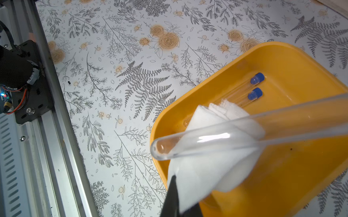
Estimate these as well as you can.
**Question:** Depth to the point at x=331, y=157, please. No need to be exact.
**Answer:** 6 inches.

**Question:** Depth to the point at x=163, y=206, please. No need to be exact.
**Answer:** 3 inches.

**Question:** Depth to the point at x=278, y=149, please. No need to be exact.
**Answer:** 8 inches.

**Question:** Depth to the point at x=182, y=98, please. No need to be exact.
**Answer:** 8 inches.

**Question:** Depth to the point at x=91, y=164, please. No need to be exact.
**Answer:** 11 inches.

